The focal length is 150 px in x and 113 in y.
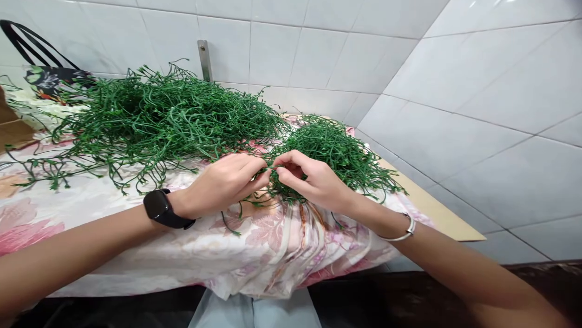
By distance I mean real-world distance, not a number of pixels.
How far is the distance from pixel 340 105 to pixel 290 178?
2.132 ft

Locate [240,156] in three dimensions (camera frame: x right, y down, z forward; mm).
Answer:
(-62, -12, 171)

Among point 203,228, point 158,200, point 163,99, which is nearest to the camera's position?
point 158,200

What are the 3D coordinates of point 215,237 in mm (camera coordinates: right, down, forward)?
(-93, 120, 169)

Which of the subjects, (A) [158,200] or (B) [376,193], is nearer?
(A) [158,200]

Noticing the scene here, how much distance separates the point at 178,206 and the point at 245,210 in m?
0.090

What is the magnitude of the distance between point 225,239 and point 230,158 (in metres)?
0.132

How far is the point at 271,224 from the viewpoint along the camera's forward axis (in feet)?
0.645

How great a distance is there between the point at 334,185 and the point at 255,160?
9.6 centimetres

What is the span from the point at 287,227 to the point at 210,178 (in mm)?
133

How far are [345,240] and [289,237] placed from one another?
72mm

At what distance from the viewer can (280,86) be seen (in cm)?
54.5

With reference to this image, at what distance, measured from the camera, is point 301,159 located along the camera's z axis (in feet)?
0.584

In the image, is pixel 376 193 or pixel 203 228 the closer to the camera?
pixel 203 228

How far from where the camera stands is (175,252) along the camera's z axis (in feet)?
0.501

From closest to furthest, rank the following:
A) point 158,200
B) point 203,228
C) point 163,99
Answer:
point 158,200, point 203,228, point 163,99

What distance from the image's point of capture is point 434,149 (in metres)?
0.529

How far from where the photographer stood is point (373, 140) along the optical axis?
27.74 inches

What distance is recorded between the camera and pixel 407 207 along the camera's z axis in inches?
11.27

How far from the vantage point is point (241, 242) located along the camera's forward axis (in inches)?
6.84

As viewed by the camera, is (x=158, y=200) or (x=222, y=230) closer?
(x=158, y=200)

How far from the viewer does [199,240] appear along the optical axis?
0.162 m

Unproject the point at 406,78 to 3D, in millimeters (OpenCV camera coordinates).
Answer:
(395, -395, 589)
